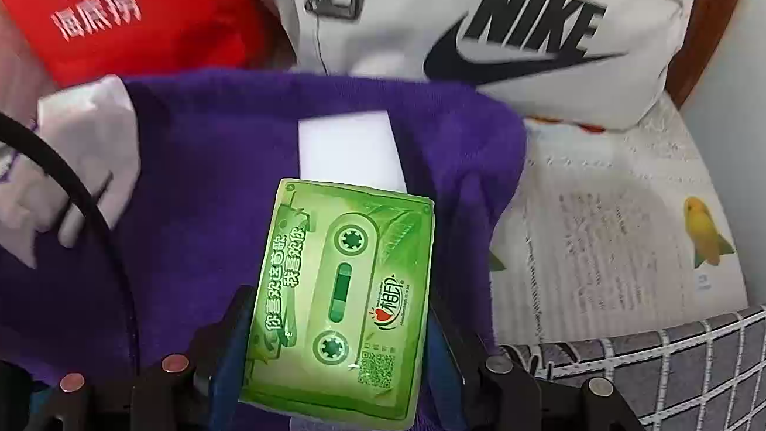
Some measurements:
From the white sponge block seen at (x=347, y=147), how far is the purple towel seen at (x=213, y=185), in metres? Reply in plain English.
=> Around 0.088 m.
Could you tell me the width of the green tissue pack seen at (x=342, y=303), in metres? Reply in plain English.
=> That'd be about 0.051 m.
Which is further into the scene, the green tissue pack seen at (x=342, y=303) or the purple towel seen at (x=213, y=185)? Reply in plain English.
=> The farther one is the purple towel.
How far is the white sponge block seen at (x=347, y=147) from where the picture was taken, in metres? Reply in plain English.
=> 0.182 m from the camera.
